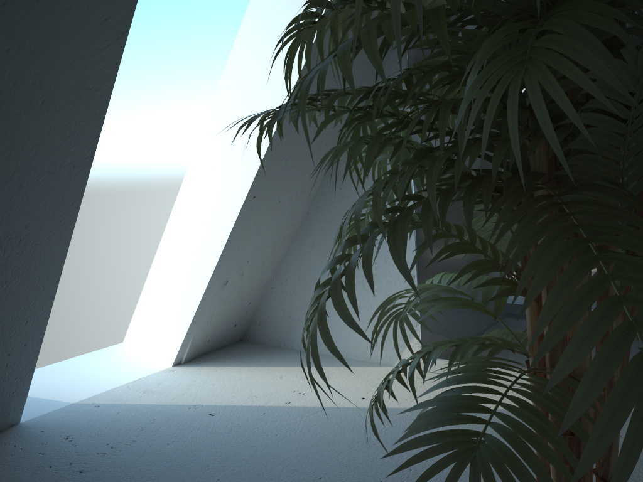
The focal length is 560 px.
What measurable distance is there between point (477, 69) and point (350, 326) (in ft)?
0.95

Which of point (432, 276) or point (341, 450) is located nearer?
point (341, 450)

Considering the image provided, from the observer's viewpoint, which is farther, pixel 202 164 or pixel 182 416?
pixel 202 164

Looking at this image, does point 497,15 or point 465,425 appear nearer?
point 497,15

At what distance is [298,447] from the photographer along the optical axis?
166 centimetres

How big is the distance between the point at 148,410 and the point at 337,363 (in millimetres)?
792

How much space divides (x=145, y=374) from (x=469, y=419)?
6.83 feet

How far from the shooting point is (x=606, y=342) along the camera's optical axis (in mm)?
426

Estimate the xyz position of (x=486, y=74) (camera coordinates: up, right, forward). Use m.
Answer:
(0.15, 0.15, 0.50)

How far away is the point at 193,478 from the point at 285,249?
122 centimetres

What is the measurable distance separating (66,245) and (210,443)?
73cm

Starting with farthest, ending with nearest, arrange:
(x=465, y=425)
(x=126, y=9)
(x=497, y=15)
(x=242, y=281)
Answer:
(x=242, y=281) → (x=465, y=425) → (x=126, y=9) → (x=497, y=15)

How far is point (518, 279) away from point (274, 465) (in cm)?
105

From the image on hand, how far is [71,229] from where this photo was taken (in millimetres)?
1584

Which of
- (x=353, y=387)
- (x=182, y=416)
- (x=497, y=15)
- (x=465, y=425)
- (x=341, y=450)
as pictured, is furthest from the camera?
(x=353, y=387)

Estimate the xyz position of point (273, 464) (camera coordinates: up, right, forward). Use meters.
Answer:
(-0.63, -0.14, 1.57)

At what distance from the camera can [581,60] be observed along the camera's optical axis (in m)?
0.44

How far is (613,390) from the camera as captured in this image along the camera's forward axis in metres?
0.41

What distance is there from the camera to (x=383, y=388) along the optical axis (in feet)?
2.60

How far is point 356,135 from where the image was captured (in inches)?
32.0

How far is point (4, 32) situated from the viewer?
3.72ft

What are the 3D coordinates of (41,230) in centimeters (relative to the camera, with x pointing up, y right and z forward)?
(3, -76, 151)

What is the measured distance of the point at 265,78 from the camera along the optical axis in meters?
1.96
